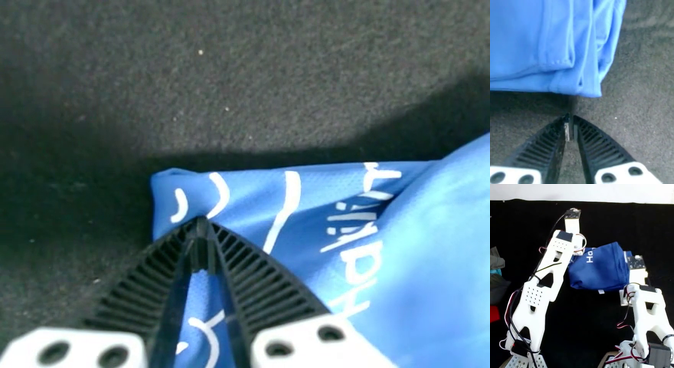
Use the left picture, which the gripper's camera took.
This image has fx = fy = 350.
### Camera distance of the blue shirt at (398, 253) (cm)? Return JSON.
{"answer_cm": 16.2}

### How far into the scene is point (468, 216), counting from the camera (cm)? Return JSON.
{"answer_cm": 16.1}

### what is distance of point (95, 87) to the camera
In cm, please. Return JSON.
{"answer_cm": 12.6}

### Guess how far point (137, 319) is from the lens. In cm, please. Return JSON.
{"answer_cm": 8.2}

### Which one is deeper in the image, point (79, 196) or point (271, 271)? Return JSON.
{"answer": "point (79, 196)"}

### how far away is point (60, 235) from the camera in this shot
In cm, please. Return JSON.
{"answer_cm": 13.4}

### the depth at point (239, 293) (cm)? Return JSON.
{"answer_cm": 9.0}

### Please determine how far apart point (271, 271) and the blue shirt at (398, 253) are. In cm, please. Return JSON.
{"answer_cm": 9.2}

